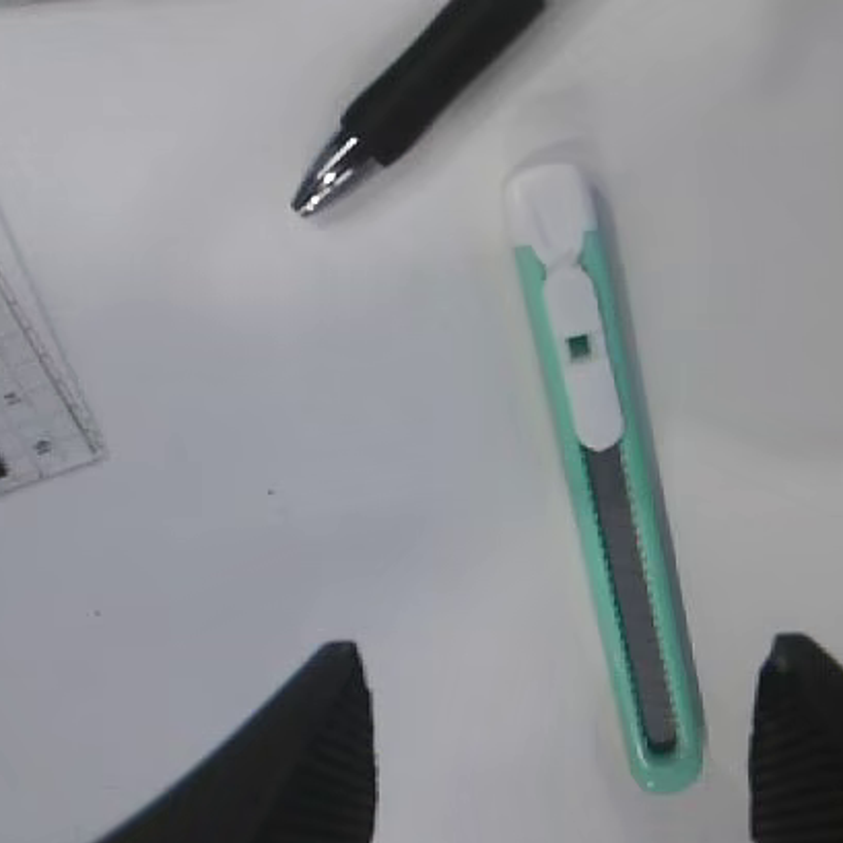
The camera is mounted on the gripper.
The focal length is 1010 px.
pre-approach fingertip alignment for the teal utility knife at x=567, y=279:
0cm to the right / 3cm up.
